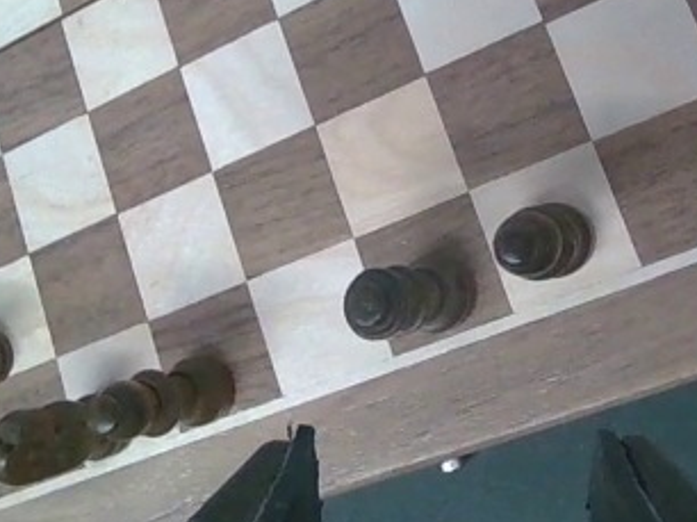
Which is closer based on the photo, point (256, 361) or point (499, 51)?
point (499, 51)

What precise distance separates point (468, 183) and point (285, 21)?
0.063 m

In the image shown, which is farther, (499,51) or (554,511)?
(554,511)

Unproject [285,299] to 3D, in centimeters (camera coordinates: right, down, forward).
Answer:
(-1.5, 0.9, 22.3)

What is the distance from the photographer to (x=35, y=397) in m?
0.252

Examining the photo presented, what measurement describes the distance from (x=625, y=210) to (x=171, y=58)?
12.3cm

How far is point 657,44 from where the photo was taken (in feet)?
0.615

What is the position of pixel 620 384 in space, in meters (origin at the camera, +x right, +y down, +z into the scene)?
(0.059, 0.027, 0.192)

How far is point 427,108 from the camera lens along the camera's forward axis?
20.8 centimetres

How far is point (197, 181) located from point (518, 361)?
9.4cm

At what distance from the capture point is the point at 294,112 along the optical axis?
8.72 inches

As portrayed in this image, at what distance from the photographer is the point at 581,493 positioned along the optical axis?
21.9 centimetres

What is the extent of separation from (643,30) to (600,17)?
0.010 metres

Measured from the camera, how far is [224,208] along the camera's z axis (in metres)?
0.230

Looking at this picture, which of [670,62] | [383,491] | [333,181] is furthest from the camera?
[383,491]

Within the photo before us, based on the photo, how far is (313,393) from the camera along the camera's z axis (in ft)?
0.723

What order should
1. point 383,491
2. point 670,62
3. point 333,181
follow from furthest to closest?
point 383,491, point 333,181, point 670,62

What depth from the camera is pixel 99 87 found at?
24.4 cm

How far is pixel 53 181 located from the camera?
25.0 centimetres

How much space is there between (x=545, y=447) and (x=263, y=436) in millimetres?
70

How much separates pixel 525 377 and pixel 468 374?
1.3 cm

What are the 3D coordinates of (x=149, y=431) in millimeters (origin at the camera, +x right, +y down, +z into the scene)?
(-43, 37, 206)

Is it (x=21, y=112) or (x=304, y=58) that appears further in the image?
(x=21, y=112)
